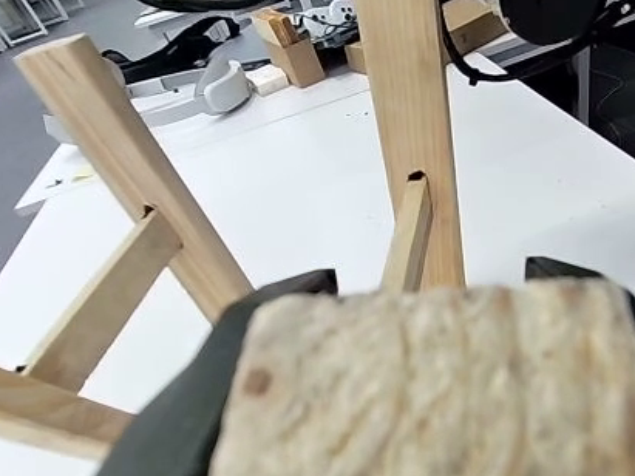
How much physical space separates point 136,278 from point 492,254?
257 mm

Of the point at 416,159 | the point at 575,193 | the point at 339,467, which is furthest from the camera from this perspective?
the point at 575,193

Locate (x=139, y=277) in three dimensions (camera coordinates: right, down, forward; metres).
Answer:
(-0.077, 0.018, 0.227)

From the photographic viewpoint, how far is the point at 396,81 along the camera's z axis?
200mm

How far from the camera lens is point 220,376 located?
6.7 cm

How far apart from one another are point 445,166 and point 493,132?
327mm

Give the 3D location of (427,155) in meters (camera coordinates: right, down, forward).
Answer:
(0.050, -0.038, 0.209)

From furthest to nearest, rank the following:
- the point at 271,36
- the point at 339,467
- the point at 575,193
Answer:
the point at 271,36 > the point at 575,193 > the point at 339,467

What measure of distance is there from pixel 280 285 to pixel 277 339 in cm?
2.0

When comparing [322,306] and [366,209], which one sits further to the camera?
[366,209]

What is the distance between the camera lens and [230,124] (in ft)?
2.54

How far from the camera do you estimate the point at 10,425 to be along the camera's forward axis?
7.10 inches

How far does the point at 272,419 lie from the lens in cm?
5.7

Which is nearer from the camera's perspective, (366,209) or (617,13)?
(617,13)

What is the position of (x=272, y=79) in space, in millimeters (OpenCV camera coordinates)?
(-70, -263, 820)

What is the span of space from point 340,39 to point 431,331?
76.2 cm

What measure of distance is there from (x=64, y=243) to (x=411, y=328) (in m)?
0.64

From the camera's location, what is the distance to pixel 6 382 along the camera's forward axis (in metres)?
0.18

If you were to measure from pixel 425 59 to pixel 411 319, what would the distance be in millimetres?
157

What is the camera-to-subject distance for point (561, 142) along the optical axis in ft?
1.43

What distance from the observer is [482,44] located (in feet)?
2.06

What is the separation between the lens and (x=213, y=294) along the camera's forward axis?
10.42 inches

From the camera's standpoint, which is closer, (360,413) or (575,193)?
(360,413)
